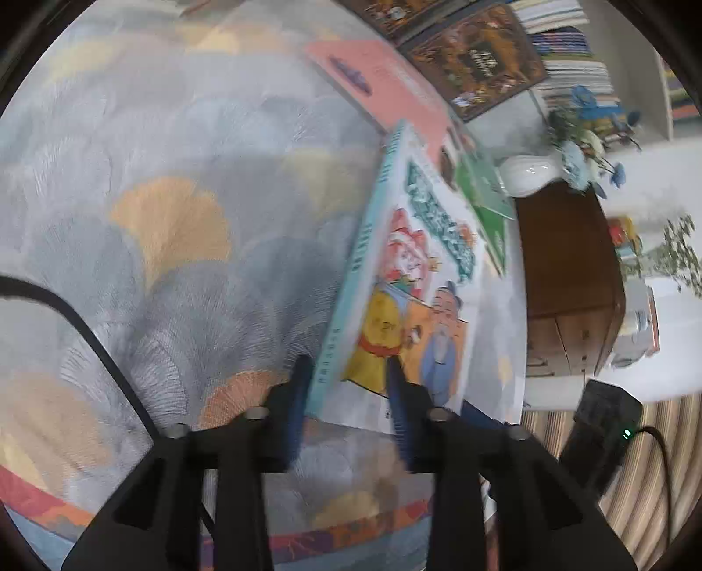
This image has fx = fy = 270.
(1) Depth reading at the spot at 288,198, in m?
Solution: 0.128
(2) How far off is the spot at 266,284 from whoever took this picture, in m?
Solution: 0.115
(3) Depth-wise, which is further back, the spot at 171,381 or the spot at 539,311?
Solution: spot at 539,311
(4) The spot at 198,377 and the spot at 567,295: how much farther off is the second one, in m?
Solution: 0.333
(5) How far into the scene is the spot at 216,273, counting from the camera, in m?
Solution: 0.100
